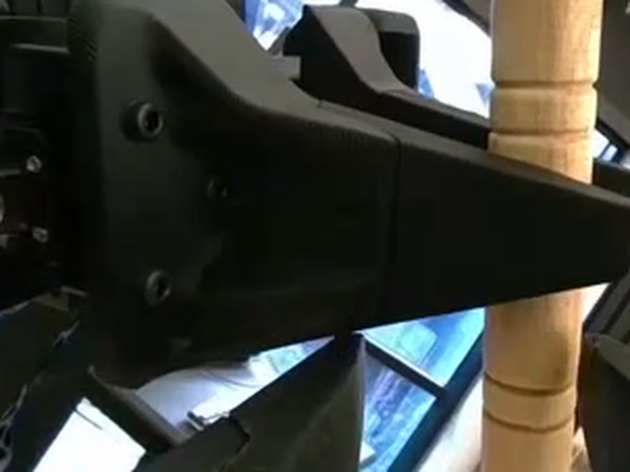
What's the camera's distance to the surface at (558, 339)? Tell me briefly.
Roughly 10.3 centimeters from the viewpoint.
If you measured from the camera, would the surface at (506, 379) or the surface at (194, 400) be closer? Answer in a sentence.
That's the surface at (506, 379).
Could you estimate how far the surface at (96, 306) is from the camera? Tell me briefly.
10.2 centimeters.
